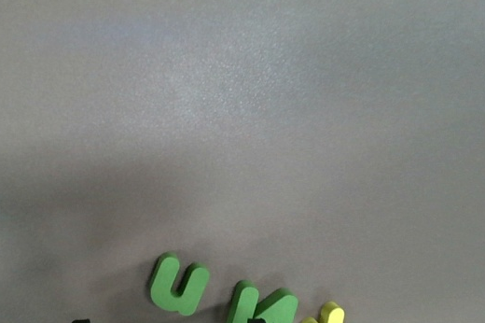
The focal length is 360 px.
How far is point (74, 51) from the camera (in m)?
0.14
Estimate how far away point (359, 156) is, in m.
0.17
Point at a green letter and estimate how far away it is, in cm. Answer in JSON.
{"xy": [182, 301], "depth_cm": 16.2}
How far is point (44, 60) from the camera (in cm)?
14.2
